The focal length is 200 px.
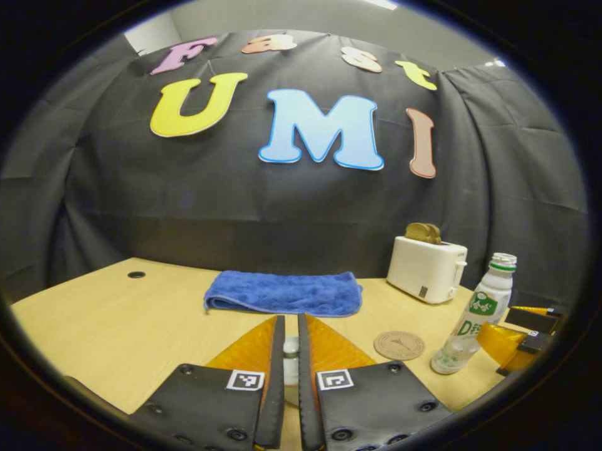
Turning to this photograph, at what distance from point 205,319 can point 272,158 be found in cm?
51.9

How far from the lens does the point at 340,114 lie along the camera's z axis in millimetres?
573

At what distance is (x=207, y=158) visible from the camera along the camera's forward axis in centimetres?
54.7

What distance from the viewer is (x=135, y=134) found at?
45.4cm

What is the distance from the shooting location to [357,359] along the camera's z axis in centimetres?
7.5

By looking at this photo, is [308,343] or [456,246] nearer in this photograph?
[308,343]

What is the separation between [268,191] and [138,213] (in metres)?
0.469

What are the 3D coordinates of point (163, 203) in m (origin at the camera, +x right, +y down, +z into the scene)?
(-0.446, -0.082, 0.532)

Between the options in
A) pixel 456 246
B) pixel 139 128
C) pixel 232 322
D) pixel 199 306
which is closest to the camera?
pixel 232 322

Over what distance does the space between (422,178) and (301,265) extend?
1.856ft

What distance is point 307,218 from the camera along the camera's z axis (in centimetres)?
59.3

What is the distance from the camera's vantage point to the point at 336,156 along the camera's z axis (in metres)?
0.577

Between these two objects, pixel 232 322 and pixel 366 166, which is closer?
pixel 232 322

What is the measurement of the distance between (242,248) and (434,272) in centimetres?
54.5

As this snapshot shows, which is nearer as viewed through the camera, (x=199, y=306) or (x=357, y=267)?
(x=199, y=306)

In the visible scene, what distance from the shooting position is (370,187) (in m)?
0.599

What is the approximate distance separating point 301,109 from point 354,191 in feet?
1.213

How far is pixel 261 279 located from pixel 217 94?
2.350 feet

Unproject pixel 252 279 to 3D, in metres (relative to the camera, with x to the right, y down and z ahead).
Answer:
(-0.126, 0.160, 0.491)

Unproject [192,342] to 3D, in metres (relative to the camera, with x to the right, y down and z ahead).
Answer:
(-0.168, 0.212, 0.229)

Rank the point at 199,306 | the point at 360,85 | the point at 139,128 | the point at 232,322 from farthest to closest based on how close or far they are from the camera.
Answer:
the point at 360,85, the point at 139,128, the point at 199,306, the point at 232,322

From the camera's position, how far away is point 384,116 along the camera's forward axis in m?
0.586

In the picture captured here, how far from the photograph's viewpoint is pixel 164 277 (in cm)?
46.4
